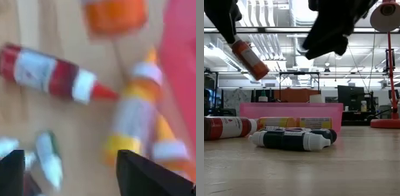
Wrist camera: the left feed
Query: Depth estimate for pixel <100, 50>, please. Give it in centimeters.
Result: 30.9 centimeters.
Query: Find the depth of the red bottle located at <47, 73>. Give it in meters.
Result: 0.259 meters.
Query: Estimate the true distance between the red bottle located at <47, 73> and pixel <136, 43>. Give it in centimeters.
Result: 10.7 centimeters.
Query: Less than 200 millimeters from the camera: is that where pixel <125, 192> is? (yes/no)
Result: Yes.
